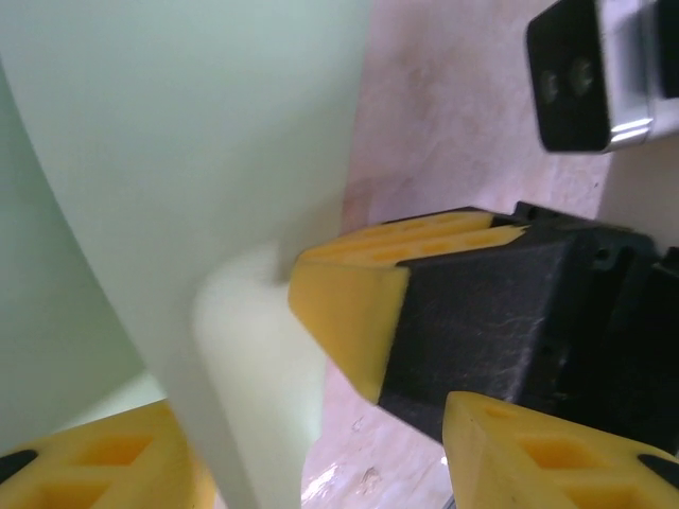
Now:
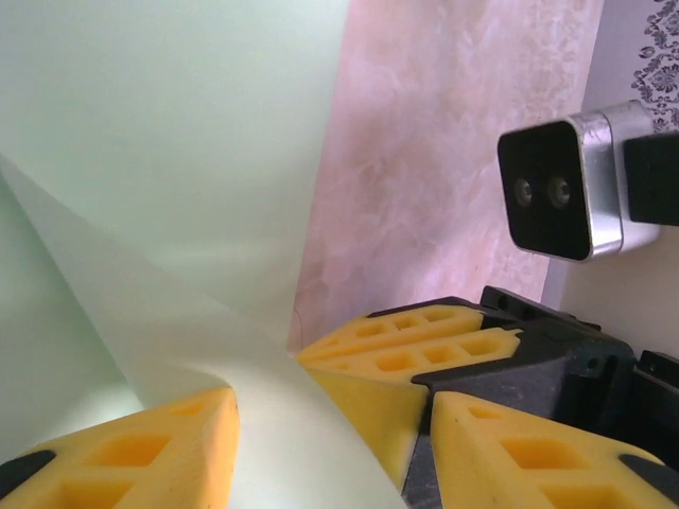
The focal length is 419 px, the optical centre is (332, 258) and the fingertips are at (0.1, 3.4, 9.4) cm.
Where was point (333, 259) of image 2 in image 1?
[381, 170]
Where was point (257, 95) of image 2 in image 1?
out of view
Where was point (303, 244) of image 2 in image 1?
[349, 154]
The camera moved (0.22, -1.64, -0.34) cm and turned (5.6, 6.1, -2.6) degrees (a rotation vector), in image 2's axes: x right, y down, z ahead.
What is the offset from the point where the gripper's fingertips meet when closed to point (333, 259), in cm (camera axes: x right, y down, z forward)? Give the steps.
Same point in image 1: (381, 170)
Lens distortion: small
With the camera's turn undone = (381, 170) rotated by (-5.6, -6.1, 2.6) degrees = (339, 214)
Parallax in y = 214 − 259 = -45 px
Pixels from centre = 214 − 258 = -44 px
Depth = (focal length × move down − pixels from centre × move ahead) / parallax = (419 × (-1.64) − (-44) × (-0.34)) / (-45) = (-687.16 − 14.96) / (-45) = -702.12 / (-45) = 15.6 cm
Right of the camera = (x − centre x) × depth / focal length = (333 − 332) × 15.6 / 419 = 0.0 cm
Down from the camera = (y − centre y) × depth / focal length = (259 − 258) × 15.6 / 419 = 0.0 cm
From the fingertips = (right, down, depth) − fingertips = (0.0, 0.0, 15.6) − (0.1, 3.4, 9.4) = (-0.1, -3.4, 6.2) cm
Would the fingertips close on that exact spot? no
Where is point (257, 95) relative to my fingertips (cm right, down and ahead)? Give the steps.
Same point in image 1: out of view, so can't triangulate
Estimated depth ≈ 11.0 cm
Right of the camera = (x − centre x) × depth / focal length = (257 − 332) × 11.0 / 419 = -2.0 cm
Down from the camera = (y − centre y) × depth / focal length = (95 − 258) × 11.0 / 419 = -4.3 cm
From the fingertips = (right, down, depth) − fingertips = (-2.0, -4.3, 11.0) − (0.1, 3.4, 9.4) = (-2.1, -7.7, 1.6) cm
Would the fingertips close on that exact spot? no
